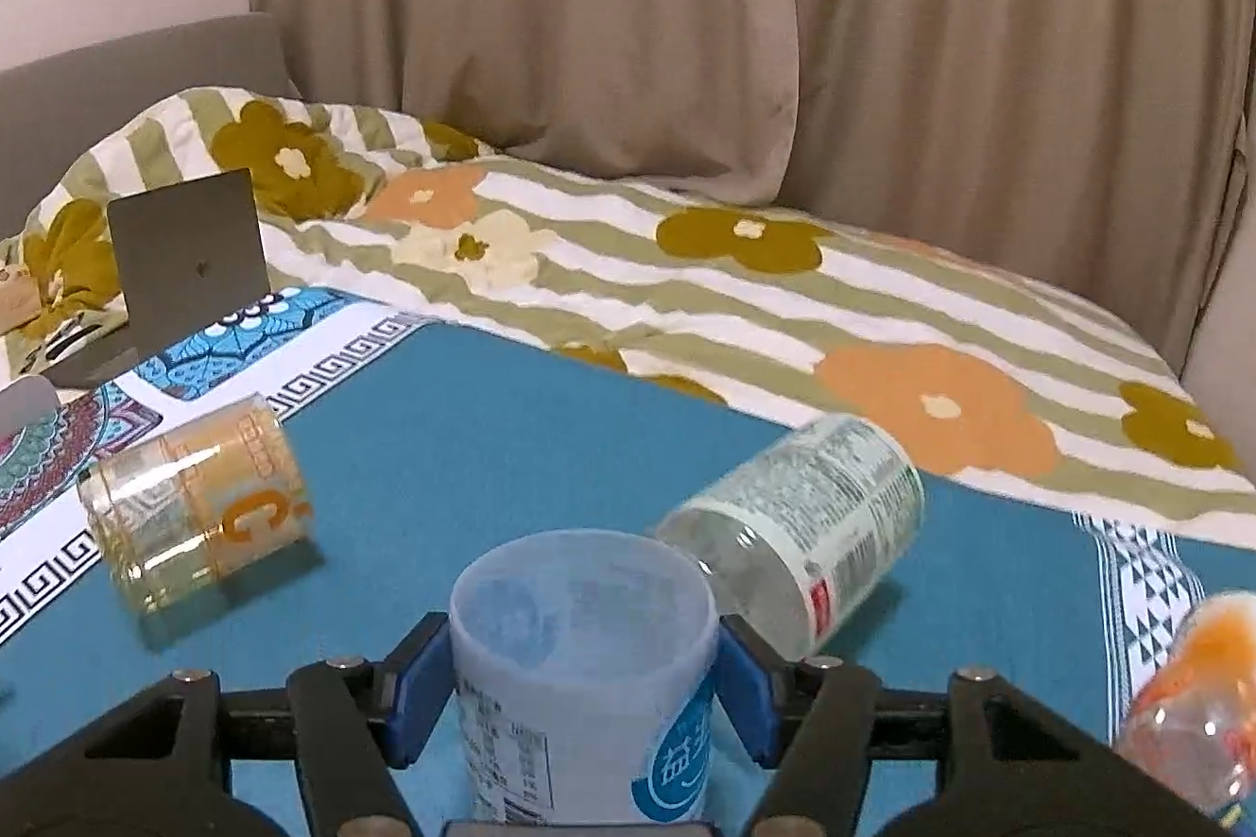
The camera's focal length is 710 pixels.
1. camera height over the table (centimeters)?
The camera is at 18.9 cm.
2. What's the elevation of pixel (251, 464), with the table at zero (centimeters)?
It's 4.9 cm up.
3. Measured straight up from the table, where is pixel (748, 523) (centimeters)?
Its height is 6.3 cm.
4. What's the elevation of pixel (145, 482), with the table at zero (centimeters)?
Its height is 5.5 cm.
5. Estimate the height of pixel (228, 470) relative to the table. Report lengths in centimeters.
Its height is 5.0 cm.
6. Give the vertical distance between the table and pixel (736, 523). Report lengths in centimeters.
Its height is 6.2 cm.
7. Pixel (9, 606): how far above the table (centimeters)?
It's 0.0 cm up.
